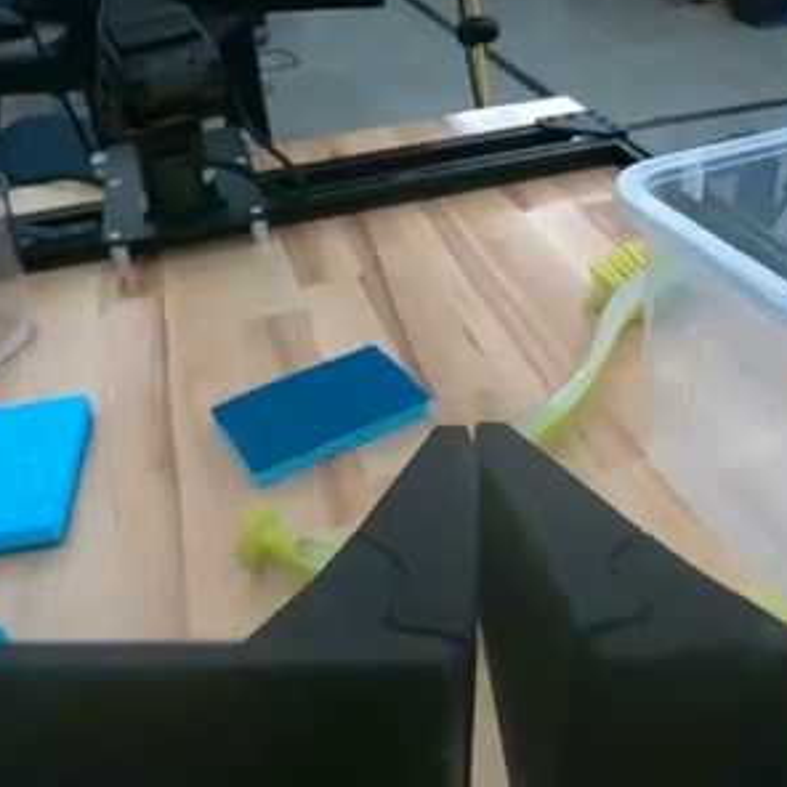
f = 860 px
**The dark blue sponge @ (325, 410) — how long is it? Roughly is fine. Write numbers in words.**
ten centimetres

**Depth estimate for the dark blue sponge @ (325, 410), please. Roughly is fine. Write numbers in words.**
forty-seven centimetres

